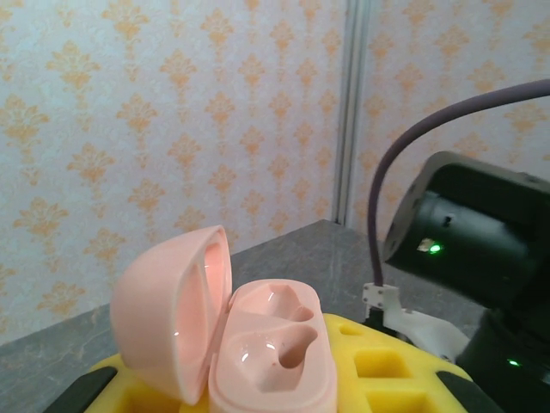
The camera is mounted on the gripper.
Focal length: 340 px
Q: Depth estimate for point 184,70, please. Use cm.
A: 51.6
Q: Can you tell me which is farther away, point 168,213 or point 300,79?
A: point 300,79
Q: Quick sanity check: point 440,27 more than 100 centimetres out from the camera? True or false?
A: false
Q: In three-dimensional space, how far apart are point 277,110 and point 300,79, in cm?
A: 8.5
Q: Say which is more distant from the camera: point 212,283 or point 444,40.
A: point 444,40
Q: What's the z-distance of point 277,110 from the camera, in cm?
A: 66.4
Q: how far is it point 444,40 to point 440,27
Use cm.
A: 2.7
